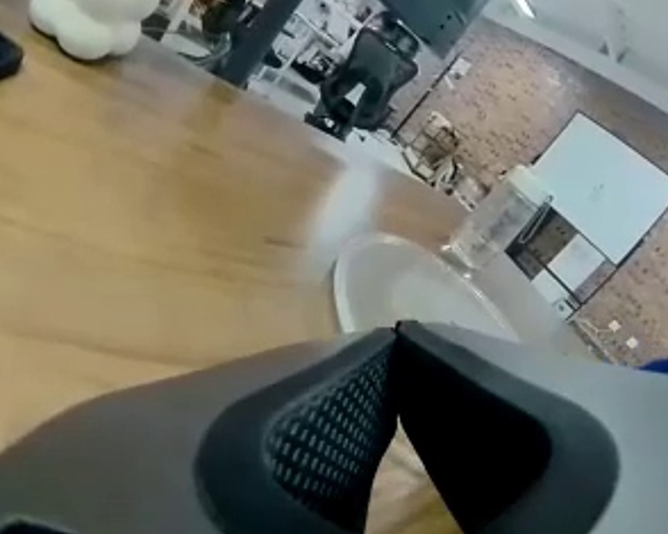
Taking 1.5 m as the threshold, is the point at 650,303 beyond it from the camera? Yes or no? Yes
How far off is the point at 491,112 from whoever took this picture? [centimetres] The depth is 357 cm.
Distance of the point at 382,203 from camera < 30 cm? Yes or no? No
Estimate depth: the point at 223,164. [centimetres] Estimated at 29 cm.
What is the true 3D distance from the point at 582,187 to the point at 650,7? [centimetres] Estimated: 179 cm.
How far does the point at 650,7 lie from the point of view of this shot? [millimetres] 1590 mm, roughly.
